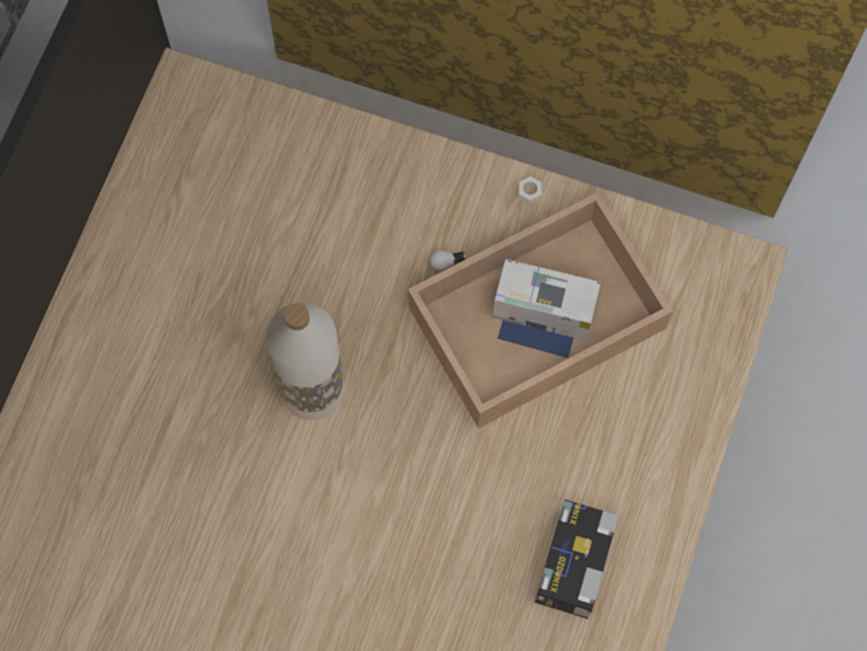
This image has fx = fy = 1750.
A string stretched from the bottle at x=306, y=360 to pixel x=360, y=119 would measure 1.7 ft.
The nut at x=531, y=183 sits 8.2 ft from the camera.
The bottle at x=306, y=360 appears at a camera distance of 7.1 ft.
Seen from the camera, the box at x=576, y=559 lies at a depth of 7.4 ft.
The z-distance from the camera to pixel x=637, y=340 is 7.9 ft.
